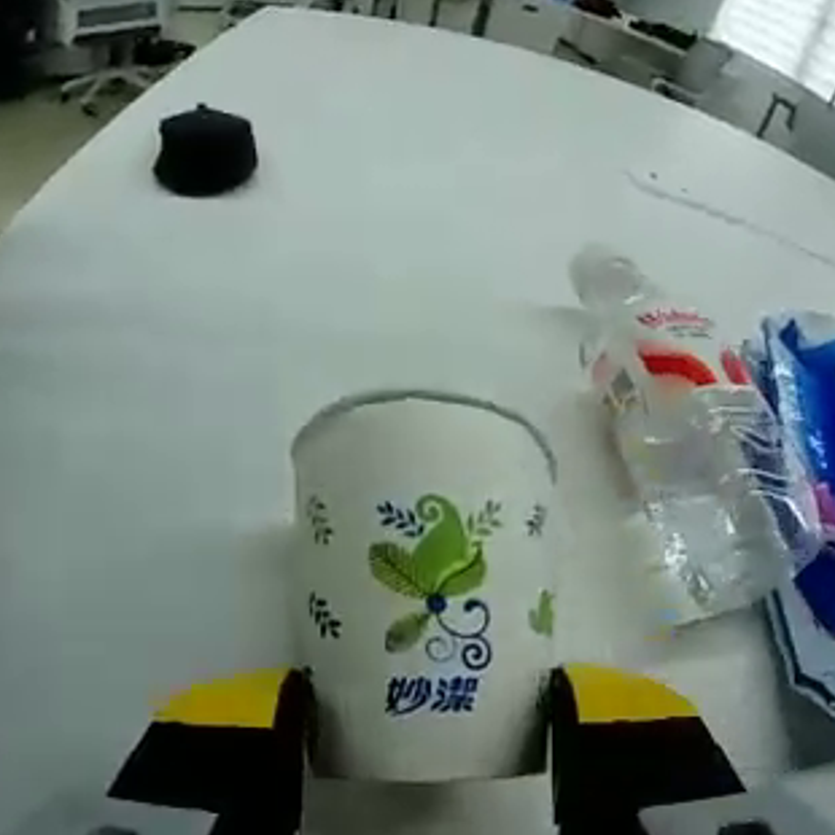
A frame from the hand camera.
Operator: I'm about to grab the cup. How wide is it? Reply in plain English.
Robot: From the image, the width of the cup is estimated at 5.5 cm.
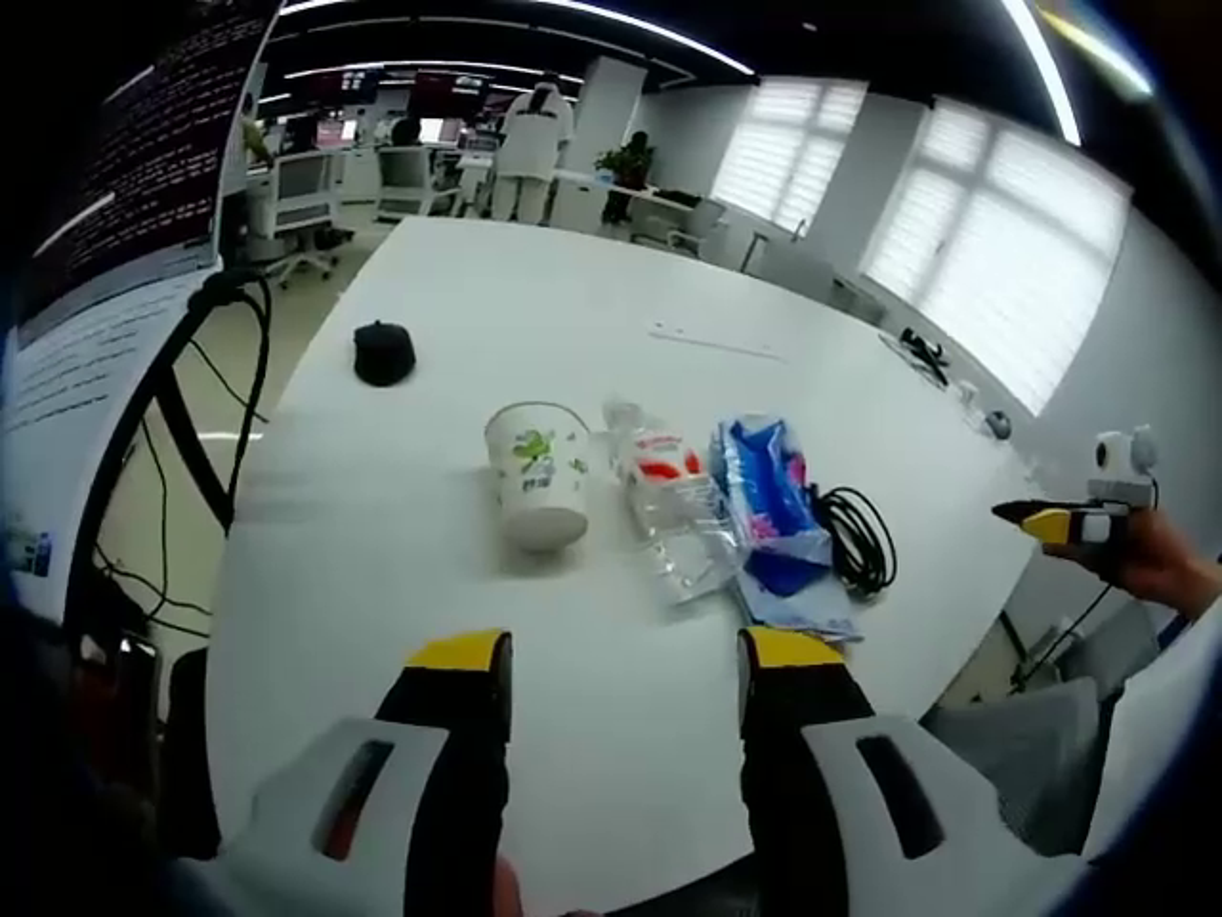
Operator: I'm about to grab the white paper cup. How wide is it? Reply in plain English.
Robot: From the image, the width of the white paper cup is estimated at 5.6 cm.
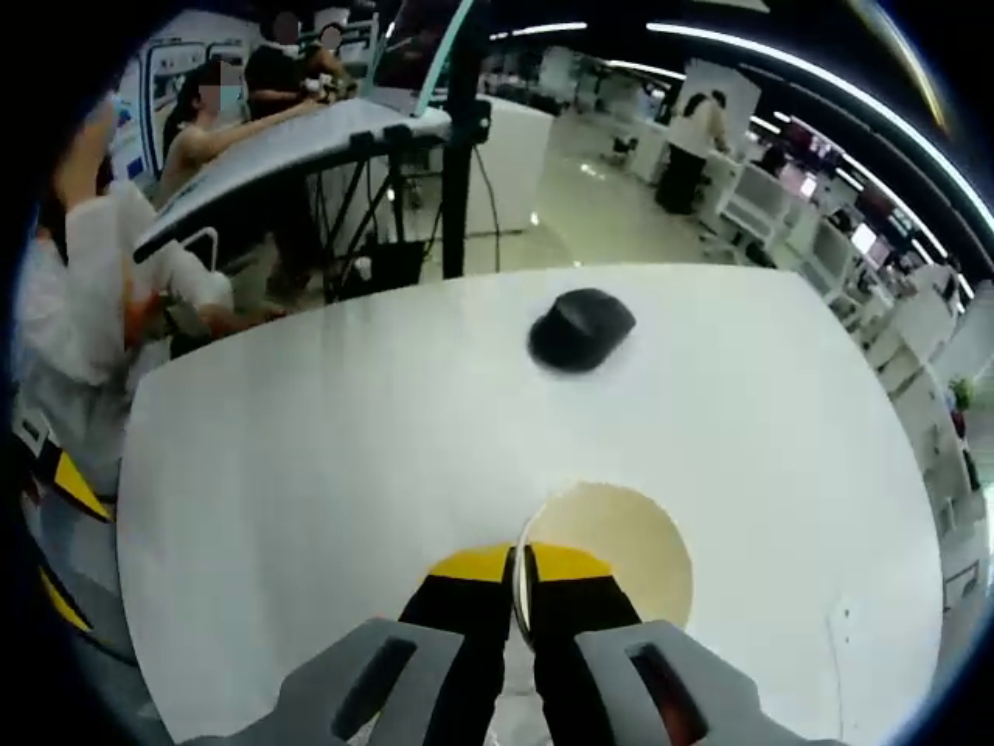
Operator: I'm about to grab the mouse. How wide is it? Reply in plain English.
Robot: From the image, the width of the mouse is estimated at 5.6 cm.
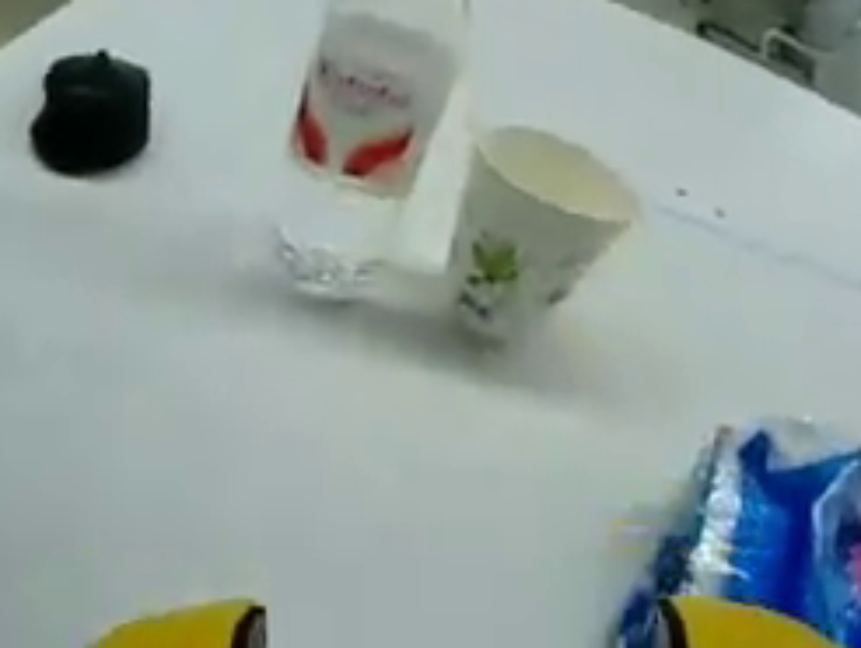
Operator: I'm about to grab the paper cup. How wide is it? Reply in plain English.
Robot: From the image, the width of the paper cup is estimated at 8.6 cm.
